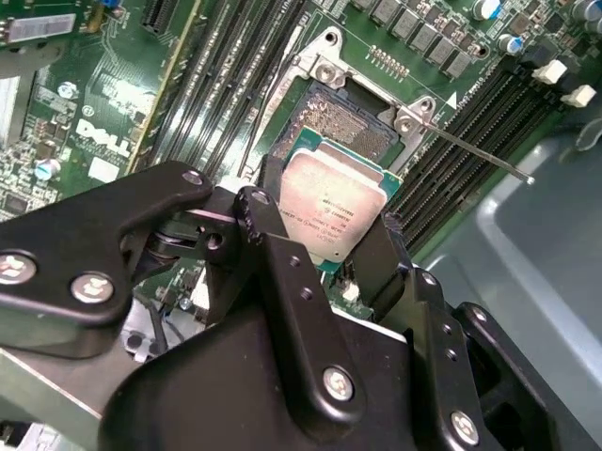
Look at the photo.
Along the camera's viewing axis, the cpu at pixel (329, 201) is 0.15 metres out.
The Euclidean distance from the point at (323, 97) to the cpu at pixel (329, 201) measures 0.06 metres.
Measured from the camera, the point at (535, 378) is 0.10 metres away.
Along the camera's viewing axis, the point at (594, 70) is 0.17 metres out.
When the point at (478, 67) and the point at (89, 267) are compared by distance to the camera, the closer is the point at (89, 267).
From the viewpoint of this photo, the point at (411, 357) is 0.09 metres away.
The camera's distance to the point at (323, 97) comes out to 0.17 metres.
